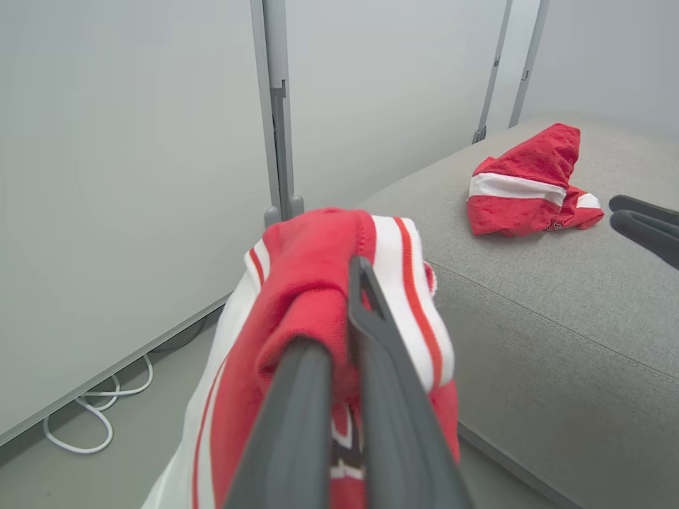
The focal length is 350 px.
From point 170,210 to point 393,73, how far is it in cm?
68.4

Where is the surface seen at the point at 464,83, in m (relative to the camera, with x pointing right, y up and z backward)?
(0.460, 0.630, -1.224)

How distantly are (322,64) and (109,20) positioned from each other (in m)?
0.415

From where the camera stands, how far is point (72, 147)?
0.473 metres

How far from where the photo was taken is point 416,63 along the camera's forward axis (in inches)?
38.51

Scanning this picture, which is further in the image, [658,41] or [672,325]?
[658,41]

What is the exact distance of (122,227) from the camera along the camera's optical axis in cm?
56.8

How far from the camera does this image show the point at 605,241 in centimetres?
44.6

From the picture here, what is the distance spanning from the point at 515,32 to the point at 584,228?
1.132m

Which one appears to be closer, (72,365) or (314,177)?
(72,365)

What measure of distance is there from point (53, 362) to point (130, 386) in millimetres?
170

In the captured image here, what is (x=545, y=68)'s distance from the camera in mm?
1195

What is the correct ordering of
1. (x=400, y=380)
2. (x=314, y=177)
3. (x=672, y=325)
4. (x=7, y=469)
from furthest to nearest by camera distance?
(x=314, y=177) > (x=7, y=469) > (x=672, y=325) > (x=400, y=380)

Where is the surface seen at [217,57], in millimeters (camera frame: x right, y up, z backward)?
(-204, 331, -573)

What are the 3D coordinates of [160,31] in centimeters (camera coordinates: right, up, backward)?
(-26.1, 32.7, -49.6)

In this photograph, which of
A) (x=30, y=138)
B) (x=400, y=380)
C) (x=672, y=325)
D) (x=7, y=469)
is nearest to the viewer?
(x=400, y=380)

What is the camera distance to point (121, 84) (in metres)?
0.487

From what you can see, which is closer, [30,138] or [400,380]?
[400,380]

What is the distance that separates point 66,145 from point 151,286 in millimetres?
275

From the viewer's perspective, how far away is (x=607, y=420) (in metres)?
0.344

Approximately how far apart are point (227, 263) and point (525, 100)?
1271mm

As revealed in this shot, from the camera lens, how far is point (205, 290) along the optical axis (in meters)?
0.749

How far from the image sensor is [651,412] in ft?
1.046
